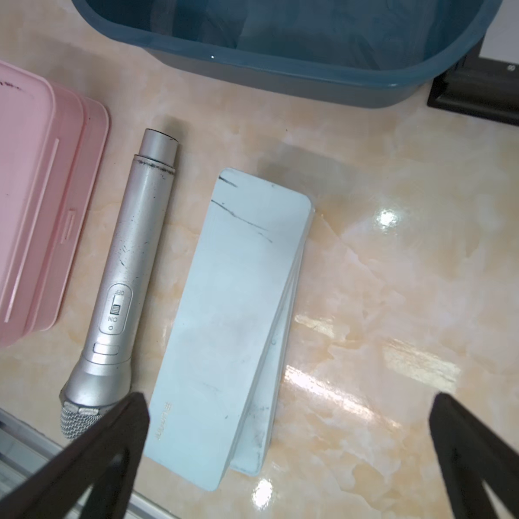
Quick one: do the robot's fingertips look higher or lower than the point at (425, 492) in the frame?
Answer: higher
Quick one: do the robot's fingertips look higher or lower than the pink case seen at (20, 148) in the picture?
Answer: lower
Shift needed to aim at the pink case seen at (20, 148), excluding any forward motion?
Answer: left by 190mm, up by 56mm
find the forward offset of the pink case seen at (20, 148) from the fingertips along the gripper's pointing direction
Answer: 147mm
